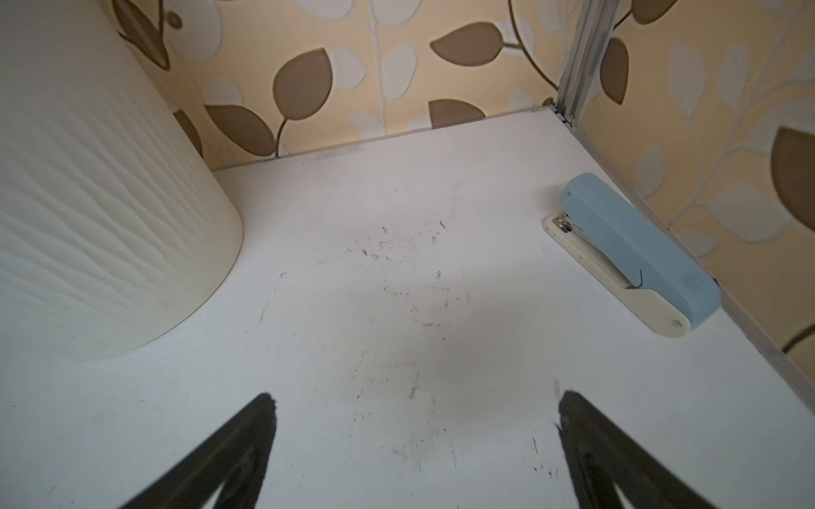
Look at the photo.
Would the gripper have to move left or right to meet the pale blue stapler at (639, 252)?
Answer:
With respect to the fingers, the pale blue stapler at (639, 252) is located on the right.
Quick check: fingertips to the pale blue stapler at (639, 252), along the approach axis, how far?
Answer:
The remaining forward travel before the fingers are even with the pale blue stapler at (639, 252) is 6.1 in.
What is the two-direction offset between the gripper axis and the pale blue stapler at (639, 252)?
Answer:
In the gripper's frame, pointing the fingers straight at the pale blue stapler at (639, 252) calls for a shift of 7.4 in to the right and 0.9 in down.
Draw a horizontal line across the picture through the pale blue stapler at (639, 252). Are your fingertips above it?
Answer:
No.
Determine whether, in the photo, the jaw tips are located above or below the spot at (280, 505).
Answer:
In the photo, the jaw tips are above the spot at (280, 505).
